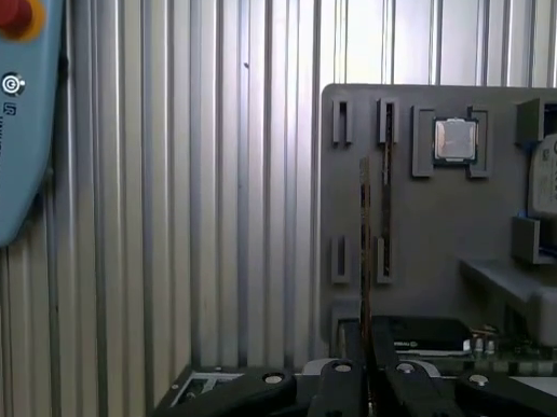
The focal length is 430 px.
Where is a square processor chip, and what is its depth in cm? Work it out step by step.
Location: (454, 140)
Opposite edges: (455, 117), (455, 162)
Size in the image = 162 - 117 = 45 px
Real size: about 3.5 cm
Depth = focal length * real size / size in the image = 430 * 3.5 / 45 = 33.4 cm
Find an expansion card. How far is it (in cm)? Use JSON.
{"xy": [420, 335], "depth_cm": 29.1}
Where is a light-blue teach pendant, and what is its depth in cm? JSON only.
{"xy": [15, 103], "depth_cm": 30.4}
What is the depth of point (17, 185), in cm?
30.9
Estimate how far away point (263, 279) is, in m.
0.36
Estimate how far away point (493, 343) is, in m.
0.29
